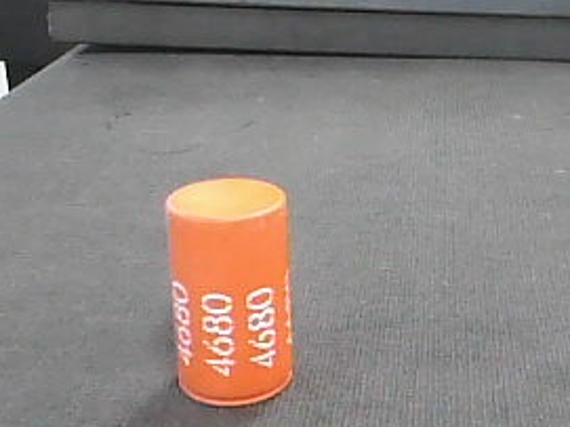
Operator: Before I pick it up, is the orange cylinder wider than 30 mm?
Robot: yes
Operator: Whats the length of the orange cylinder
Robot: about 89 mm
